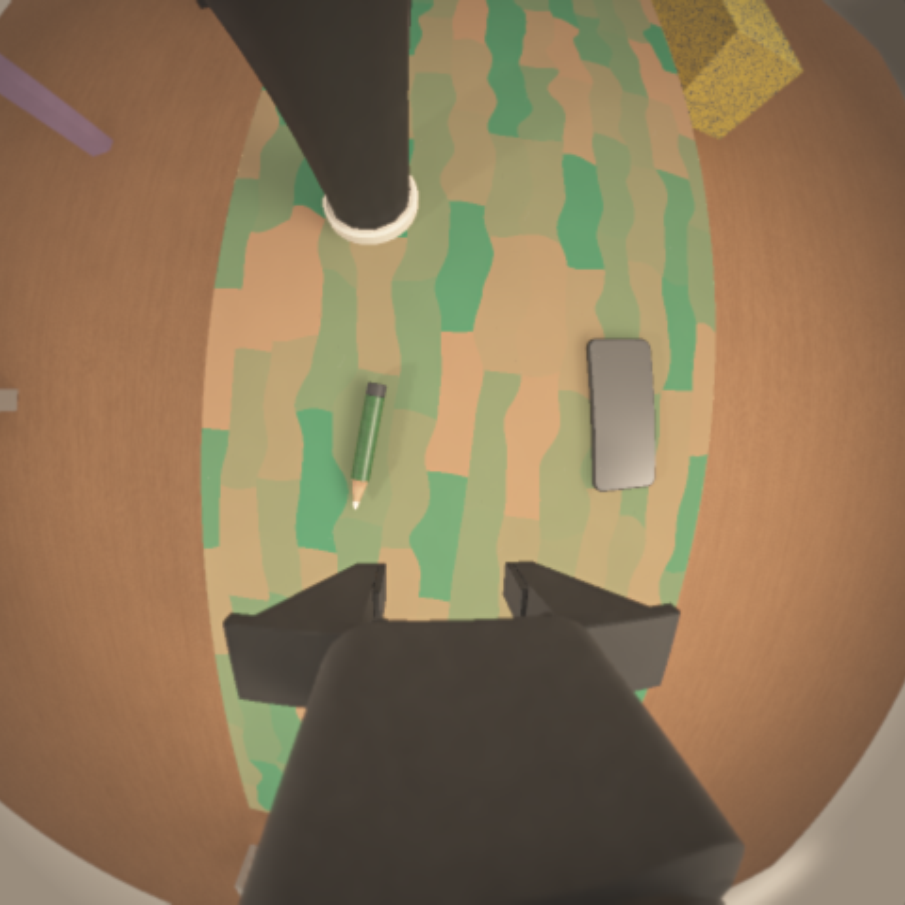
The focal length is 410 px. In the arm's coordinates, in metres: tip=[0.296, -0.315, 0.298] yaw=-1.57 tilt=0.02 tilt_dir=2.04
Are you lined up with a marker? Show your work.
Marker: at (366, 438)
Going straight down, the gripper lands at: (430, 467)
Offset right in the image ≈ -0.057 m
Offset up in the image ≈ 0.028 m
Image right, in the arm's axes = (cos(yaw), sin(yaw)) = (cos(-1.57), sin(-1.57)) = (0.001, -1.000)
Image up, in the arm's axes = (-sin(yaw), cos(yaw)) = (1.000, 0.001)
Move = offset right × image right + offset up × image up = -0.057 × (0.001, -1.000) + 0.028 × (1.000, 0.001) = (0.028, 0.057) m
Goal = tip + move = (0.296, -0.315) + (0.028, 0.057) = (0.324, -0.258) m
Length of the move = √(0.028² + 0.057²) = 0.064 m
Lined up (within 0.02 m)? 0.064 ≥ 0.02, so no
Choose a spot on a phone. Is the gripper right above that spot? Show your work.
Phone: at (621, 413)
Going straight down, the gripper lands at: (430, 467)
Offset right in the image ≈ 0.185 m
Offset up in the image ≈ 0.054 m
Image right, in the arm's axes = (cos(yaw), sin(yaw)) = (cos(-1.57), sin(-1.57)) = (0.001, -1.000)
Image up, in the arm's axes = (-sin(yaw), cos(yaw)) = (1.000, 0.001)
Move = offset right × image right + offset up × image up = 0.185 × (0.001, -1.000) + 0.054 × (1.000, 0.001) = (0.054, -0.185) m
Goal = tip + move = (0.296, -0.315) + (0.054, -0.185) = (0.350, -0.500) m
Length of the move = √(0.054² + (-0.185)²) = 0.193 m
Lined up (within 0.02 m)? 0.193 ≥ 0.02, so no
